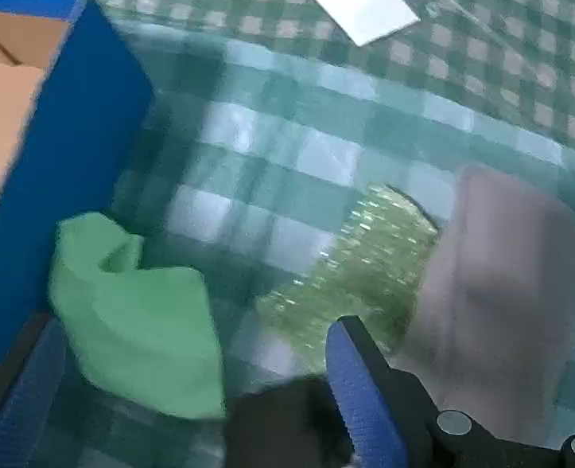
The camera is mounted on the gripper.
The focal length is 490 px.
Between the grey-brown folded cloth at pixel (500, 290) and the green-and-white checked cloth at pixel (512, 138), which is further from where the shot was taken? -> The green-and-white checked cloth
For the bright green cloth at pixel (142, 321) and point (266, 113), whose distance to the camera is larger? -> Point (266, 113)
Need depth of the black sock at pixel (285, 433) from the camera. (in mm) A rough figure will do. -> Approximately 235 mm
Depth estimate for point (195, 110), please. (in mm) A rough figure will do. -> Approximately 312 mm
